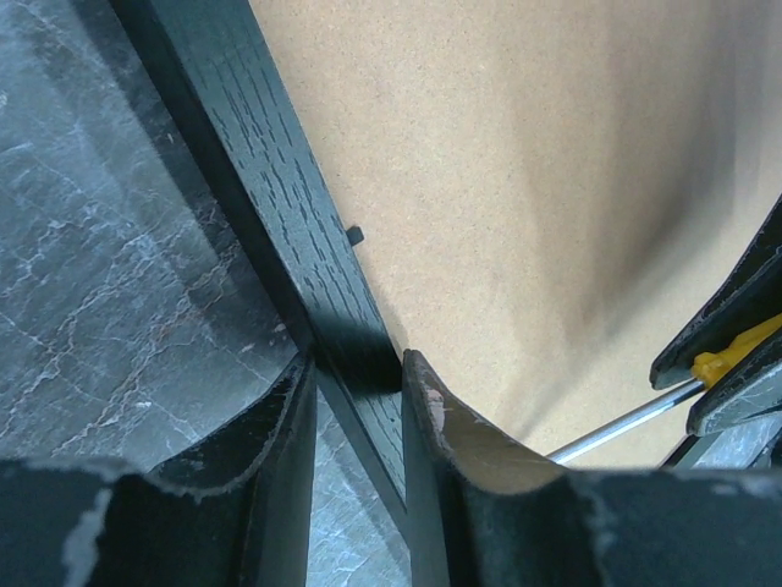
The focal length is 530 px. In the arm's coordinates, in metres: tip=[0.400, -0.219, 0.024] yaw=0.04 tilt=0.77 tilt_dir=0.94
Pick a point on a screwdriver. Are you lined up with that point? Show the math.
Screwdriver: pixel (711, 366)
Spot straight below the gripper: (358, 361)
Offset right in the image ≈ 0.118 m
Offset up in the image ≈ -0.017 m
Image right, in the arm's axes = (cos(yaw), sin(yaw)) = (cos(0.04), sin(0.04)) = (0.999, 0.040)
Image up, in the arm's axes = (-sin(yaw), cos(yaw)) = (-0.040, 0.999)
Move = offset right * image right + offset up * image up = 0.118 * (0.999, 0.040) + (-0.017) * (-0.040, 0.999) = (0.119, -0.012) m
New position = tip + move = (0.400, -0.219) + (0.119, -0.012) = (0.519, -0.231) m
Length of the move = sqrt(0.119^2 + (-0.012)^2) = 0.120 m
Lined up (within 0.02 m)? 0.120 >= 0.02, so no
